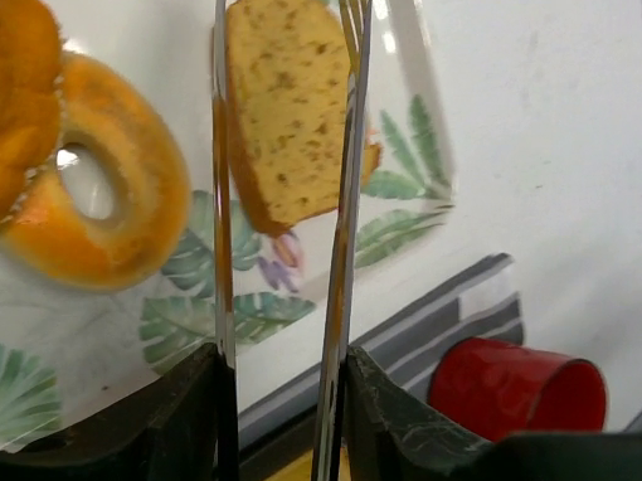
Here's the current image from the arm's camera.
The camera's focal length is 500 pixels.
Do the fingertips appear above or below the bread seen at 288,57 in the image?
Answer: below
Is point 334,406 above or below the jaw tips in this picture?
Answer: below
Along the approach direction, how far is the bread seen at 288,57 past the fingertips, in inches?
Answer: 6.4
